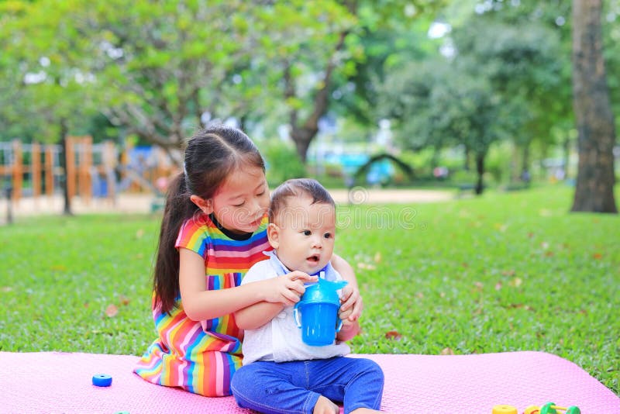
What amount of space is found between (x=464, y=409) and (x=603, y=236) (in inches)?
211

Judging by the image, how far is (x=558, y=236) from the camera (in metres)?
7.16

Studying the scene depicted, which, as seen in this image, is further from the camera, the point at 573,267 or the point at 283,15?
the point at 283,15

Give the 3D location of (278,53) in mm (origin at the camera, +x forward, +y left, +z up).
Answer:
(9617, 475, 2327)

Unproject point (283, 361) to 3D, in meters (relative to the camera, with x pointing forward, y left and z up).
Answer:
(2.43, 0.10, -0.59)

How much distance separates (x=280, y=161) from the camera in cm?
1122

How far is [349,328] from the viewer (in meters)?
2.44

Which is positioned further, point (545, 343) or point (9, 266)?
point (9, 266)

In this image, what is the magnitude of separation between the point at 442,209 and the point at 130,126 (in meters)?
5.45

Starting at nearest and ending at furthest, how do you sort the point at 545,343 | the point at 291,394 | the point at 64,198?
the point at 291,394 < the point at 545,343 < the point at 64,198

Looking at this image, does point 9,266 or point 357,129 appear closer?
point 9,266

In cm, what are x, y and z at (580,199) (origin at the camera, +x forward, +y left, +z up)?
(959, -408, 11)

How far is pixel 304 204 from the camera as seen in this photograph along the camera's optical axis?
2363 millimetres

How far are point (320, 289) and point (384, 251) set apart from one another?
13.3 ft

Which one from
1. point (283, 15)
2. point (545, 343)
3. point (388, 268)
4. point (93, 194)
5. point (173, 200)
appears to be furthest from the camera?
point (93, 194)

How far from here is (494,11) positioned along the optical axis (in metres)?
20.5

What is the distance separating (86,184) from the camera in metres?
17.3

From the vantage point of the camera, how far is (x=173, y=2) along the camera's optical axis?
8500mm

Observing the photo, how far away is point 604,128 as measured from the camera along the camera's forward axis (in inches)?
372

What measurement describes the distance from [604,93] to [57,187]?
66.7ft

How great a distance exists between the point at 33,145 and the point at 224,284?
1490 cm

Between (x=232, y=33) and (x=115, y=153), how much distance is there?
37.5ft

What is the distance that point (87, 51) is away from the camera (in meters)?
9.41
